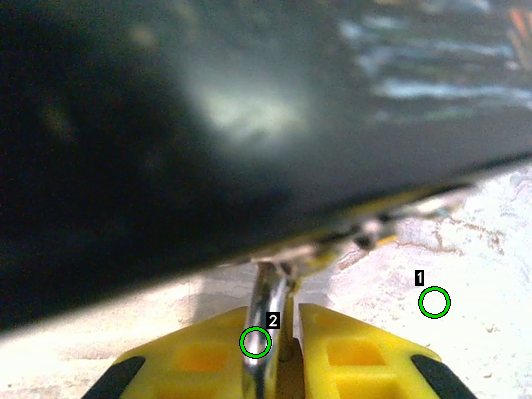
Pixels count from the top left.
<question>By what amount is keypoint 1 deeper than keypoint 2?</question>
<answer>7.6 cm</answer>
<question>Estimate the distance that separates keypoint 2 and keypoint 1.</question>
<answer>10.9 cm</answer>
